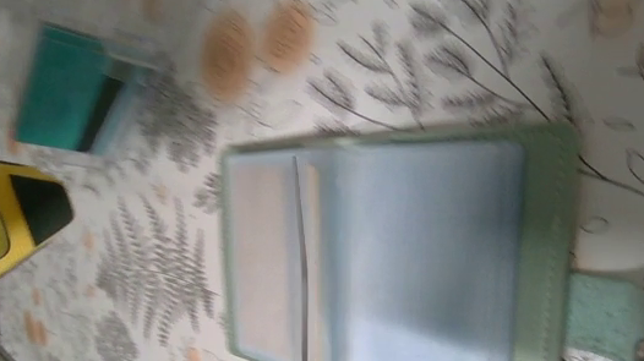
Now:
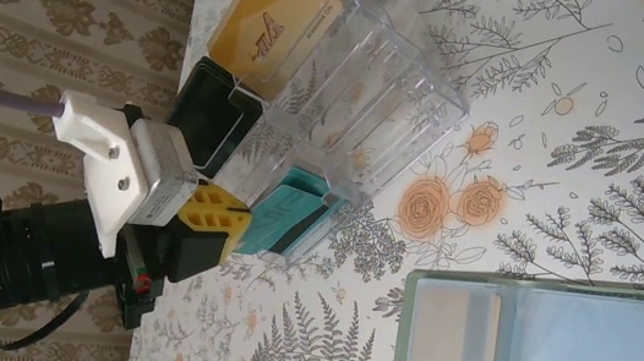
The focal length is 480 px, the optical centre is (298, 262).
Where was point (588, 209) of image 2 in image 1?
[409, 20]
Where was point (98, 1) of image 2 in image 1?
out of view
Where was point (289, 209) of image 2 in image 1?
[73, 92]
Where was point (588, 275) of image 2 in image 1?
[417, 119]
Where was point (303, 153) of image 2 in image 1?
[60, 5]
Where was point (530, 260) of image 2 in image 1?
[349, 108]
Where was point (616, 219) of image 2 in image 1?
[444, 28]
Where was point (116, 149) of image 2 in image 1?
out of view
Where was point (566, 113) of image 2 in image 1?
out of view
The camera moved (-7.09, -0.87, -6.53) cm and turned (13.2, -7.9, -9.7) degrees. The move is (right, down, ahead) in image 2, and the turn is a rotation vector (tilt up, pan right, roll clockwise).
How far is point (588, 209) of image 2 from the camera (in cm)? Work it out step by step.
Same point in image 1: (409, 20)
Lens distortion: small
Without the rotation = (409, 20) rotated by (-13.2, 7.9, 9.7) degrees = (499, 164)
Shift in x = 499 - 588 = -89 px
Pixels from centre = 499 - 298 = 201 px
Depth = (focal length · move right - pixels from centre · move ahead) / shift = (480 · (-7.09) - 201 · (-6.53)) / (-89) = (-3403.2 - (-1312.53)) / (-89) = -2090.67 / (-89) = 23.5 cm
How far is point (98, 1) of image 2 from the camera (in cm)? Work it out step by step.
Same point in image 1: out of view, so can't triangulate
Estimated depth ≈ 69.8 cm
